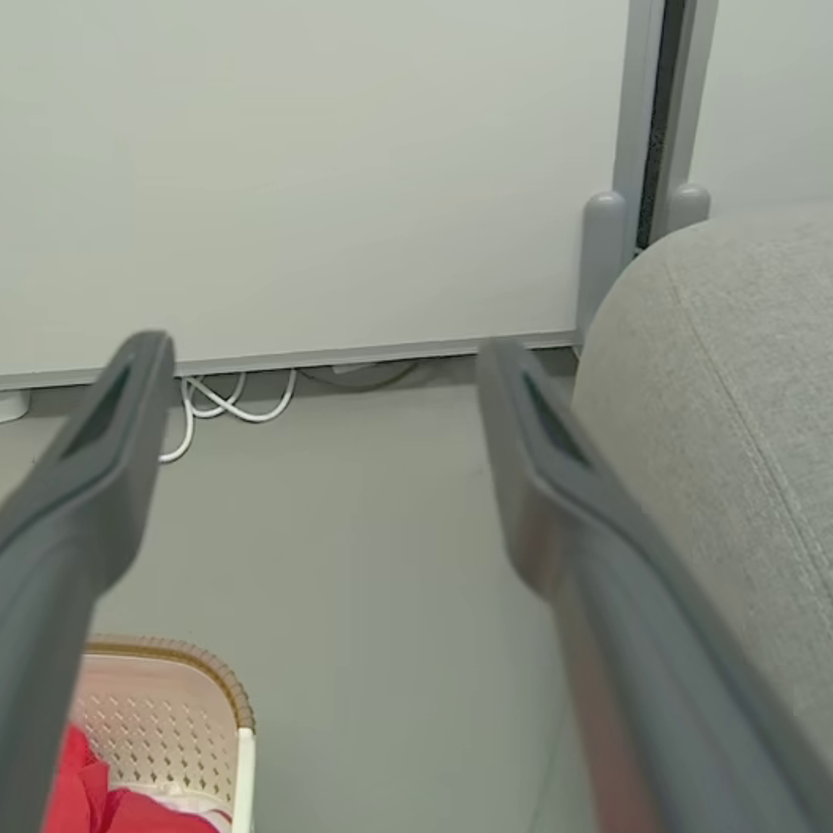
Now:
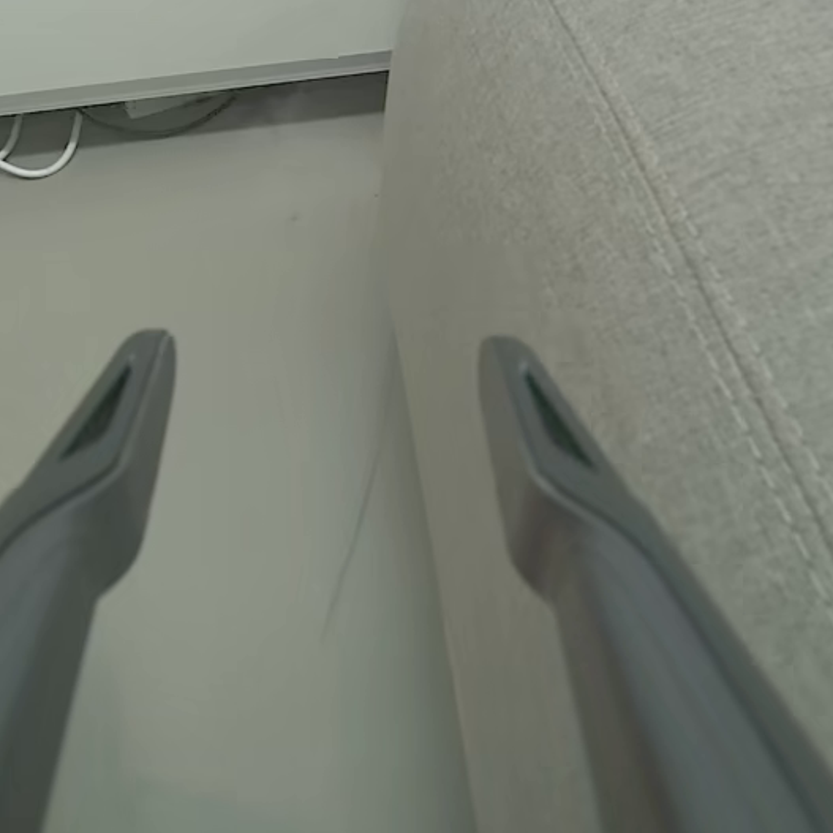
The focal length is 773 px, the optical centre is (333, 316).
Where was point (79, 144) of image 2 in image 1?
[293, 395]
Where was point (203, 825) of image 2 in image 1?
out of view
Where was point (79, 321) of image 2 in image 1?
[294, 551]
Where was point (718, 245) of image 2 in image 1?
out of view
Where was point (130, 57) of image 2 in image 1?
[345, 332]
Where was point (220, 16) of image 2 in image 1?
[420, 303]
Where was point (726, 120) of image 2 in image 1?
out of view
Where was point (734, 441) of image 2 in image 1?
out of view
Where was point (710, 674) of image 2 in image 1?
on the gripper
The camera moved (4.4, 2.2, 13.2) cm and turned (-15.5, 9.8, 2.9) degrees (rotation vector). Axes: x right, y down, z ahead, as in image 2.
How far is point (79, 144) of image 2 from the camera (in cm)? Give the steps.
Same point in image 1: (293, 395)
Lens distortion: small
With the camera's turn undone = (293, 395) rotated by (15.5, -9.8, -2.9) degrees = (155, 189)
Parallax in x = 155 - 79 = 76 px
Pixels from centre = 155 - 333 = -178 px
Depth = (focal length · move right - pixels from centre · move ahead) / parallax = (773 · 4.4 - (-178) · 13.2) / 76 = (3401.2 - (-2349.6)) / 76 = 5750.8 / 76 = 75.7 cm
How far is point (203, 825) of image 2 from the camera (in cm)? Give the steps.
Same point in image 1: out of view, so can't triangulate
Depth by eye ≈ 39.0 cm
